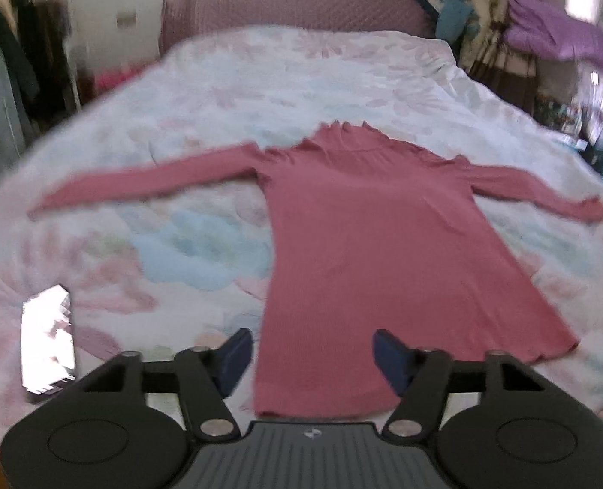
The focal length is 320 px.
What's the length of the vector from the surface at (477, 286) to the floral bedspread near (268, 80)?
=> 110.7cm.
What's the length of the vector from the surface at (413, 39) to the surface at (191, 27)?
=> 144.4cm.
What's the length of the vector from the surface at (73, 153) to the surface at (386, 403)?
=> 89.5cm.
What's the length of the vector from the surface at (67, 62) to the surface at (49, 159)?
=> 180.0cm.
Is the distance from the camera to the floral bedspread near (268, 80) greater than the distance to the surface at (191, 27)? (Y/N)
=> N.
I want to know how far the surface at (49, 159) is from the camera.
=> 66.6cm.
